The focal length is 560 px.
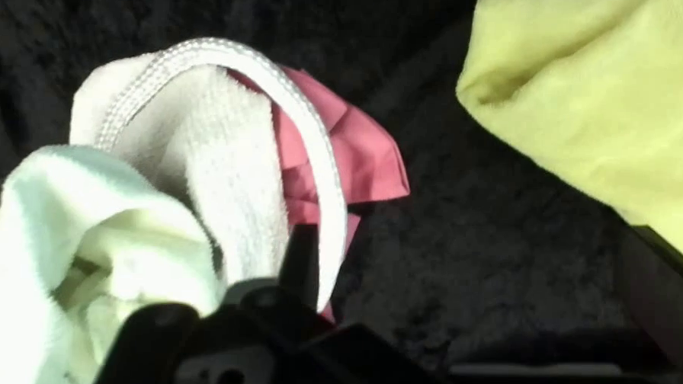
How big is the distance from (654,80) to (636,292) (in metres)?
0.169

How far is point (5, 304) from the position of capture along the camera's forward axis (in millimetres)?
236

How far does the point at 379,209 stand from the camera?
1.153 ft

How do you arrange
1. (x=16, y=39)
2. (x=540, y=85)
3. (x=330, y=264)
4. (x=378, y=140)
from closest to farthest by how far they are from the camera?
(x=540, y=85)
(x=330, y=264)
(x=378, y=140)
(x=16, y=39)

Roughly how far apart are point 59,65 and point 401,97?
0.216m

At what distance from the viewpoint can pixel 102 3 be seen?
0.340 m

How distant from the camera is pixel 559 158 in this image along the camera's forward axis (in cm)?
29.9

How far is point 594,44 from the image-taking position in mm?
270

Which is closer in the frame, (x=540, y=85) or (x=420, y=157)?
(x=540, y=85)

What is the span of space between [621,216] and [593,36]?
0.110 m

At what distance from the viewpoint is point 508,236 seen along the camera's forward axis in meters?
0.343

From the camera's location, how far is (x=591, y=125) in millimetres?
286

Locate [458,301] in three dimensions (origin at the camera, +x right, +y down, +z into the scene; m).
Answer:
(0.076, 0.070, 0.361)

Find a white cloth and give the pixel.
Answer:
(232, 155)

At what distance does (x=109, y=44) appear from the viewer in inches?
13.68

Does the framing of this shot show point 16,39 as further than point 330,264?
Yes

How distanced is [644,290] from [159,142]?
10.30 inches

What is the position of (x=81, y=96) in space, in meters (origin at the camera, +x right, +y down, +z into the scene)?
(-0.159, -0.059, 0.347)
